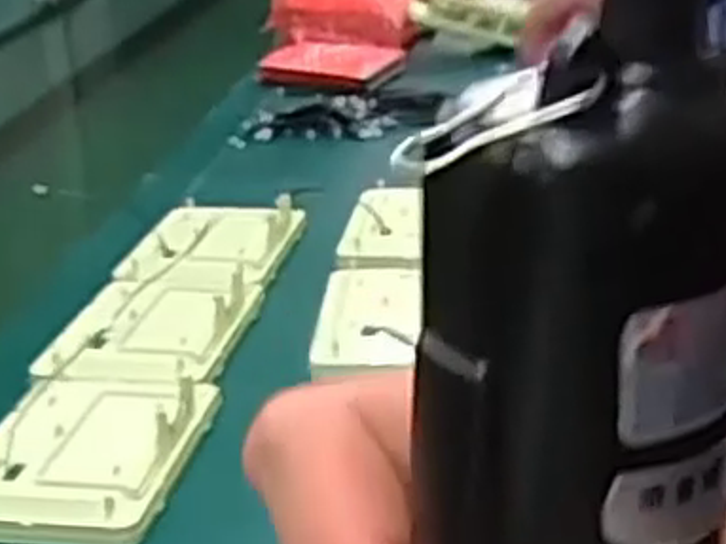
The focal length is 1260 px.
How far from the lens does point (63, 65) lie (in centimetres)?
179.6

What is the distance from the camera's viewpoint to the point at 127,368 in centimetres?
66.6

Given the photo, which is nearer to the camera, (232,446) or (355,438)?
(355,438)

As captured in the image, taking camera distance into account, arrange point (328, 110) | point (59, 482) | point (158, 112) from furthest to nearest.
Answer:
point (158, 112), point (328, 110), point (59, 482)

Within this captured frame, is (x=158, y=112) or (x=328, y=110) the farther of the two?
(x=158, y=112)

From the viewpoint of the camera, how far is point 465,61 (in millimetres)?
1321

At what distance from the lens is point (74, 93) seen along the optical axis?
4.900 ft

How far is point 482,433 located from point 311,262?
27.75 inches

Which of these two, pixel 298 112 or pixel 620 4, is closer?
pixel 620 4

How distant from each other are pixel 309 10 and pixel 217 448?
0.79 metres

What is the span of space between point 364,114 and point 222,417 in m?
0.54

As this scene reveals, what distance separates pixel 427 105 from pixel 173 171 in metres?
0.26

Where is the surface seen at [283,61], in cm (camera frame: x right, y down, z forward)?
(-8.1, -21.3, 128.7)

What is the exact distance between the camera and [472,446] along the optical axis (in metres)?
0.15

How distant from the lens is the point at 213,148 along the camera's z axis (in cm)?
105.9

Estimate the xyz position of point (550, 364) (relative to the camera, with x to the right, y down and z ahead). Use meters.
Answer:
(0.021, 0.010, 0.141)

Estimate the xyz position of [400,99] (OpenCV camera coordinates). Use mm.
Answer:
(34, -155, 1140)

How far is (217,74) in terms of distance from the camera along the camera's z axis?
1.66 m

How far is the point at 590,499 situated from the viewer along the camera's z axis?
0.481 feet

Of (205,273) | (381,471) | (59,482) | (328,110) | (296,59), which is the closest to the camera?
(381,471)

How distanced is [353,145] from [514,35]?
325 millimetres

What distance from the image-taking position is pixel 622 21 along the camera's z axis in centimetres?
14.3

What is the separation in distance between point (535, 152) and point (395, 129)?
982 mm
